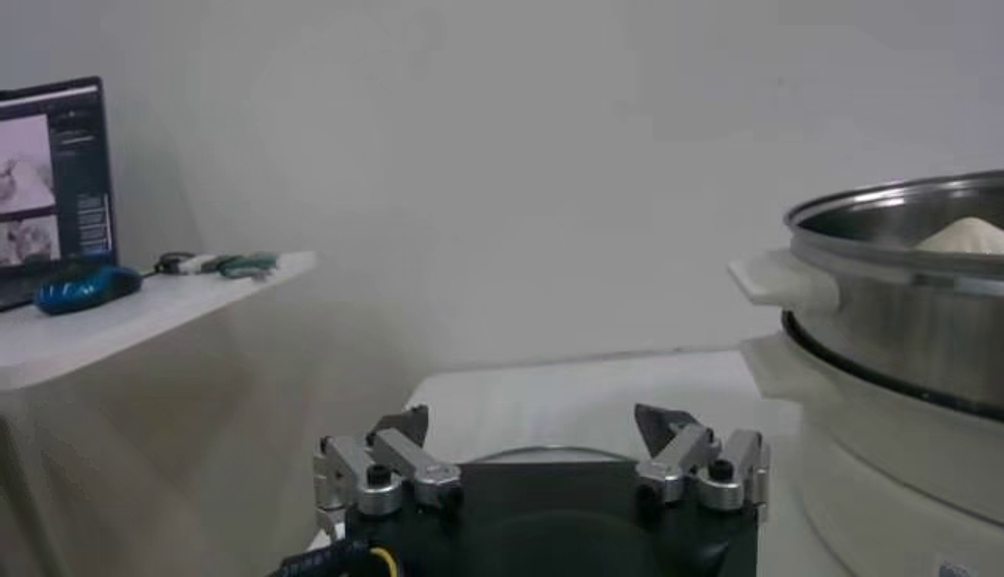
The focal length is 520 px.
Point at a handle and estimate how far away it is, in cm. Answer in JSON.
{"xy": [778, 281], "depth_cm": 29.8}
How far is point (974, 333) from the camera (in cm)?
21.7
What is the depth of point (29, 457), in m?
0.929
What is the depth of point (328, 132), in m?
0.689
